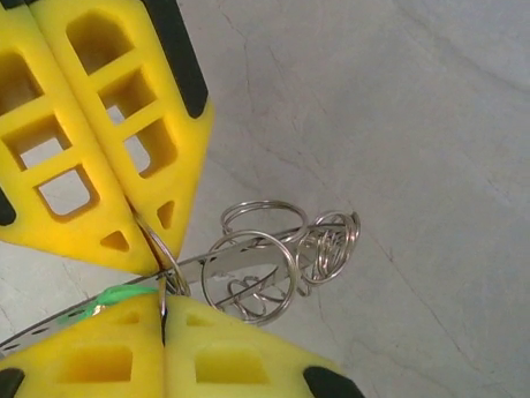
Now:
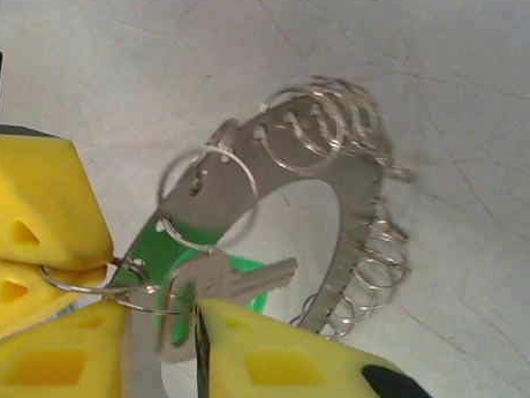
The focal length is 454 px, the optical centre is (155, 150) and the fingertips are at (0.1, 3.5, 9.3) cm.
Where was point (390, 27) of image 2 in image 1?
[325, 138]
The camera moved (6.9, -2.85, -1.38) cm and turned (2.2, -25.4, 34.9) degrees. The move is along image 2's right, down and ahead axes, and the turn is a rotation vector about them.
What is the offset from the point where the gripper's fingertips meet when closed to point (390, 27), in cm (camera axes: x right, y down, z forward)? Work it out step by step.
In image 1: (325, 138)
Lens distortion: small
With the camera's turn undone = (325, 138) rotated by (-2.2, 25.4, -34.9) degrees = (555, -44)
Parallax in x = 555 - 390 = 165 px
Pixels from centre = 555 - 155 = 400 px
Depth = (focal length * move right - pixels from centre * move ahead) / parallax = (454 * 6.9 - 400 * (-1.38)) / 165 = (3132.6 - (-552)) / 165 = 3684.6 / 165 = 22.3 cm
Right of the camera = (x - centre x) * depth / focal length = (390 - 155) * 22.3 / 454 = 11.5 cm
Down from the camera = (y - centre y) * depth / focal length = (27 - 150) * 22.3 / 454 = -6.0 cm
Offset = (right, down, depth) - fingertips = (11.5, -6.0, 22.3) - (0.1, 3.5, 9.3) = (11.4, -9.5, 13.0) cm
If I closed now, would that point be between the fingertips? no
